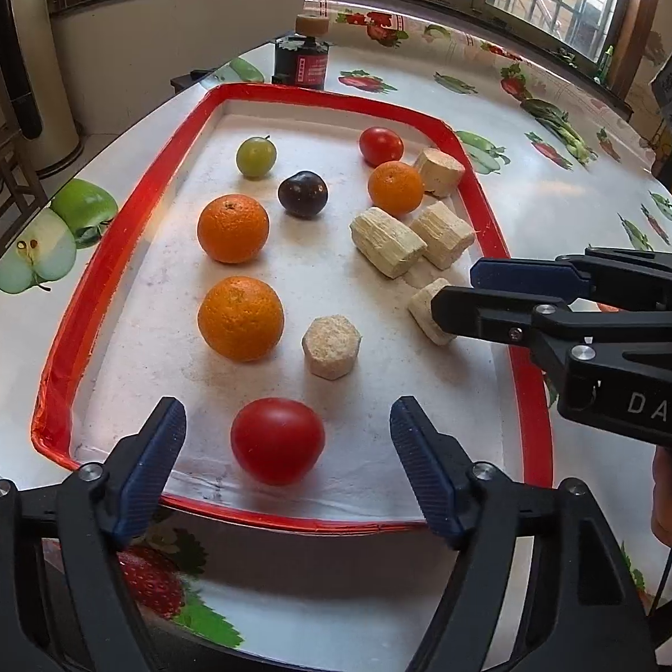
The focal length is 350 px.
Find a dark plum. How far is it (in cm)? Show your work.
Pixel: (302, 193)
Endpoints: (292, 175), (317, 217)
Size in the image = sqrt((317 - 292)^2 + (217 - 175)^2) = 49 px
Actual size: about 2.8 cm
Distance = focal length * actual size / size in the image = 350 * 2.8 / 49 = 20.0 cm
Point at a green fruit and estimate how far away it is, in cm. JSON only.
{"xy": [255, 155], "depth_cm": 20.5}
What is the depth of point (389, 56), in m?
0.464
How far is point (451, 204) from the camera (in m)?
0.226
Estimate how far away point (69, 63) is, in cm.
122.3
